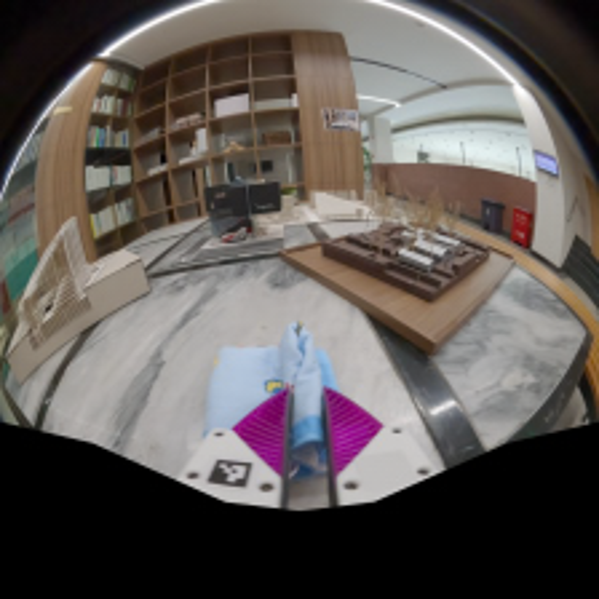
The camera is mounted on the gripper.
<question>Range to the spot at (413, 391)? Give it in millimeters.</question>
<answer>207 mm</answer>
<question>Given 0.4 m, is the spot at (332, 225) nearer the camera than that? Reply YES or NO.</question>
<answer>NO</answer>
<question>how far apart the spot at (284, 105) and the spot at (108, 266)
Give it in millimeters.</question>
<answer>3989 mm</answer>
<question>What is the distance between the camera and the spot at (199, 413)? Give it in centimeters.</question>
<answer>20.5 cm</answer>
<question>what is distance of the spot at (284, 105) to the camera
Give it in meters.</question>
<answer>2.891 m</answer>
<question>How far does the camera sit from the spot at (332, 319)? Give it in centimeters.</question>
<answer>33.8 cm</answer>
